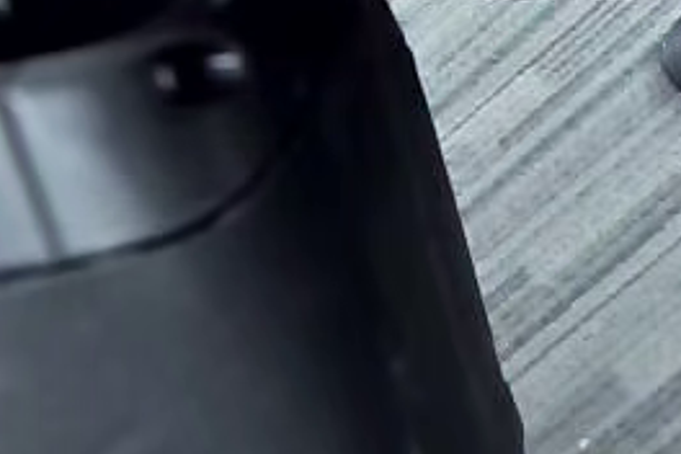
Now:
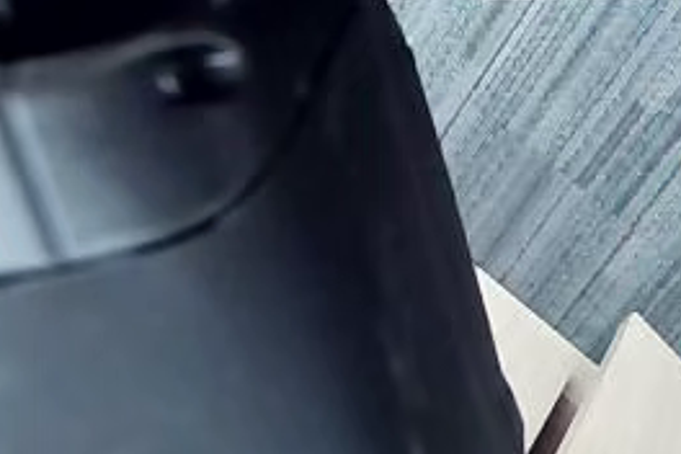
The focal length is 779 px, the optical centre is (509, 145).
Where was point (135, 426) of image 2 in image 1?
moved
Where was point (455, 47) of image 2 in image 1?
hidden
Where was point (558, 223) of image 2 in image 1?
hidden
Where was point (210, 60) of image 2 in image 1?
on the gripper
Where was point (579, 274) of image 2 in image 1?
hidden
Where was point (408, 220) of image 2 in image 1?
on the gripper
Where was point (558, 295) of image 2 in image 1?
out of view
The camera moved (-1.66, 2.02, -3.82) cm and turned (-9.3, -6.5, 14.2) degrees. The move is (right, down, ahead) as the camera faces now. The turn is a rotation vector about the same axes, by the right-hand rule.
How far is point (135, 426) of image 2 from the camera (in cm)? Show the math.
In image 1: it moved, so can't triangulate
Depth by eye: about 4.5 cm
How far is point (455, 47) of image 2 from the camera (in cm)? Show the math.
In image 1: hidden, so can't triangulate
Depth by eye: about 71.0 cm
